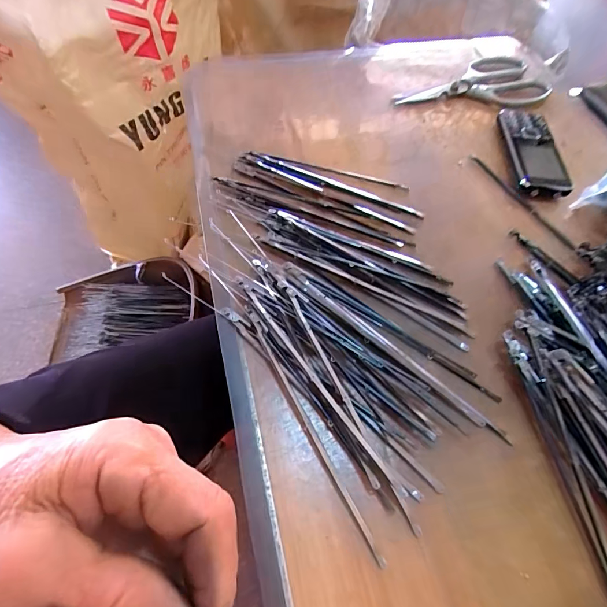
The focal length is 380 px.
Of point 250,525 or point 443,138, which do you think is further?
point 443,138

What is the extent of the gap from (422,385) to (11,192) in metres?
1.37

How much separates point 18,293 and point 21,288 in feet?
0.05

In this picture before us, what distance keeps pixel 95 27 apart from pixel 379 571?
728 mm

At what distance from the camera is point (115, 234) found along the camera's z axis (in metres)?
0.98

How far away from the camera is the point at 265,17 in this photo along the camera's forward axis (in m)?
0.75

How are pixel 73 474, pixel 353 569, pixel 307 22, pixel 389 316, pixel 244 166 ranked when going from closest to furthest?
1. pixel 73 474
2. pixel 353 569
3. pixel 389 316
4. pixel 244 166
5. pixel 307 22

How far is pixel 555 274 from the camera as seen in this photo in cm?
34.1

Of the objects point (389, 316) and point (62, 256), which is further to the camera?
point (62, 256)

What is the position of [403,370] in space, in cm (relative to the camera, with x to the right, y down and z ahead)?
(7.5, 5.0, 28.5)

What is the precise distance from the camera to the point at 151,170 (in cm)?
73.6

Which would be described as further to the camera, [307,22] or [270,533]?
[307,22]

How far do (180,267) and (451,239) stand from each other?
698 mm

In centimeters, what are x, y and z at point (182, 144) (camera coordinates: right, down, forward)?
(-24.2, -31.9, 76.8)

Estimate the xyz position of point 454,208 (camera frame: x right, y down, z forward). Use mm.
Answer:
(149, -93, 376)

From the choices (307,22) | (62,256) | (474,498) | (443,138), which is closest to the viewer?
(474,498)

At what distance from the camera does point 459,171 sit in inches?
15.95

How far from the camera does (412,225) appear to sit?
36.1 cm

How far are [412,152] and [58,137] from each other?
2.087 feet

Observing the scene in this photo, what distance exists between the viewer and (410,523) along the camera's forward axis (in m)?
0.24

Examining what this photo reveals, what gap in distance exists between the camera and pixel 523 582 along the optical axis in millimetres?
227

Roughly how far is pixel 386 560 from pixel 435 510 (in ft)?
0.14

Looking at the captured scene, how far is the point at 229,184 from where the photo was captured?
0.36m
